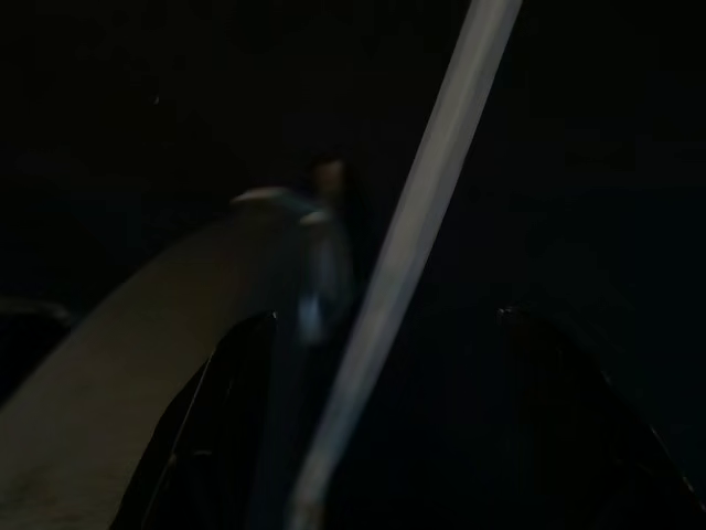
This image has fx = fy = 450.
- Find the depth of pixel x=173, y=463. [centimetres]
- approximately 6.2 centimetres
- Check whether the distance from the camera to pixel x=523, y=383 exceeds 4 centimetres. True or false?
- true
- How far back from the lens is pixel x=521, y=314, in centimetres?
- approximately 10.1 centimetres
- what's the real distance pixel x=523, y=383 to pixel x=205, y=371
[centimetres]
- approximately 6.0 centimetres
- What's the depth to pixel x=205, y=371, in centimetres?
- approximately 7.8 centimetres
